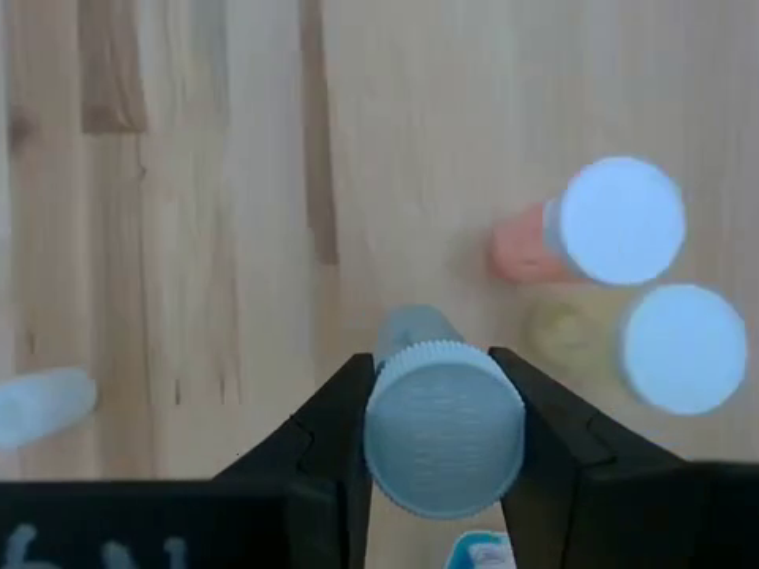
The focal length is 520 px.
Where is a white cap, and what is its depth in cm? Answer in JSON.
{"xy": [683, 331], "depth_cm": 10.6}
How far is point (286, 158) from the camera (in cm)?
31.0
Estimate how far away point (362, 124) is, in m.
0.16
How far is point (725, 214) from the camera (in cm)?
17.0
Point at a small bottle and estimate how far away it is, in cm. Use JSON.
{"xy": [603, 236], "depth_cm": 10.4}
